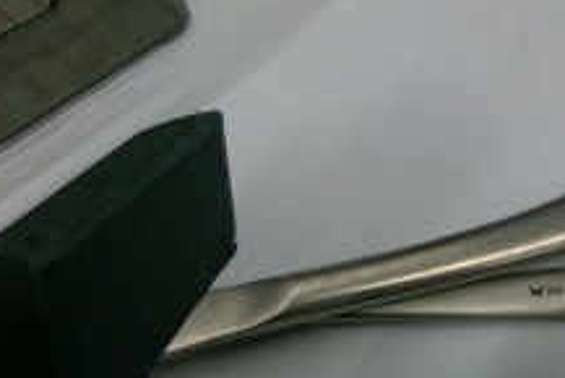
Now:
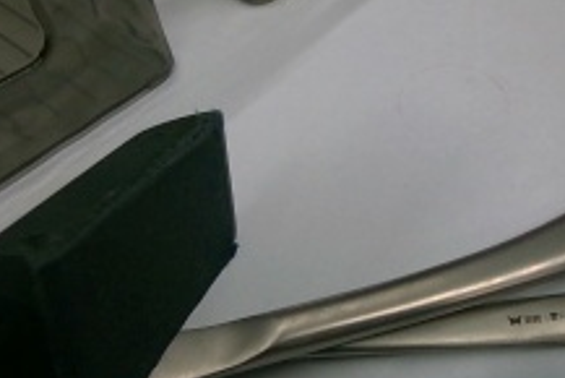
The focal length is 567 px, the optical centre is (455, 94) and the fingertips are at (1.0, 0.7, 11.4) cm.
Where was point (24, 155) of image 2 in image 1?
[38, 107]
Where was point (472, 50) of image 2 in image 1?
[497, 11]
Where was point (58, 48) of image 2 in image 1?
out of view
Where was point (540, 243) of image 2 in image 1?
[564, 213]
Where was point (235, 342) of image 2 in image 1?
[249, 305]
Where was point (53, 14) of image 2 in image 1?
out of view
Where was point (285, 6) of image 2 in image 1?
out of view
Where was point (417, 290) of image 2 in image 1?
[436, 258]
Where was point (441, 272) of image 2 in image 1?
[461, 240]
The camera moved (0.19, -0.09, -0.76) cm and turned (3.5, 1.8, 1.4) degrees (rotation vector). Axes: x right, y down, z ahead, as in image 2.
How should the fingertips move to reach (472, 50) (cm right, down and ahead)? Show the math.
Match in image 1: (497, 11)
Lens distortion: small
With the camera's turn undone = (497, 11) rotated by (-3.5, -1.8, -1.4) degrees = (477, 45)
Parallax in x = 477 - 472 = 5 px, too small to triangulate
Depth by eye ~ 22.3 cm
Right of the camera = (x - centre x) * depth / focal length = (472 - 455) * 22.3 / 567 = 0.7 cm
Down from the camera = (y - centre y) * depth / focal length = (50 - 94) * 22.3 / 567 = -1.7 cm
Offset = (right, down, depth) - fingertips = (0.7, -1.7, 22.3) - (1.0, 0.7, 11.4) = (-0.3, -2.4, 10.9) cm
Between the fingers? no
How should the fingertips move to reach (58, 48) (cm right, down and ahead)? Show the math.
Match in image 1: out of view, so can't triangulate
Depth by eye ~ 16.0 cm
Right of the camera = (x - centre x) * depth / focal length = (58 - 455) * 16.0 / 567 = -11.2 cm
Down from the camera = (y - centre y) * depth / focal length = (48 - 94) * 16.0 / 567 = -1.3 cm
Offset = (right, down, depth) - fingertips = (-11.2, -1.3, 16.0) - (1.0, 0.7, 11.4) = (-12.2, -2.0, 4.6) cm
Between the fingers? no
